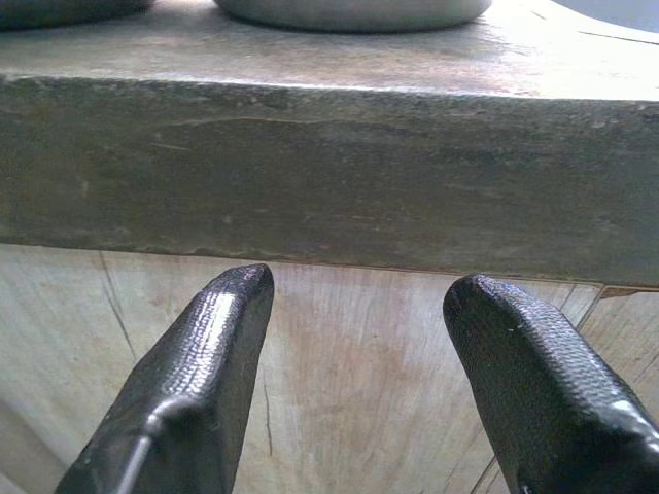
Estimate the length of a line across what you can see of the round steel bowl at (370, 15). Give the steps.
Real span ≈ 12.3 cm
Endpoints: (237, 15), (478, 15)
Apparent span = 478 - 237 = 241 px
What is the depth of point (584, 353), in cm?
6.5
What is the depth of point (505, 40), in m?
0.194
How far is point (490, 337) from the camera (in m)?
0.081
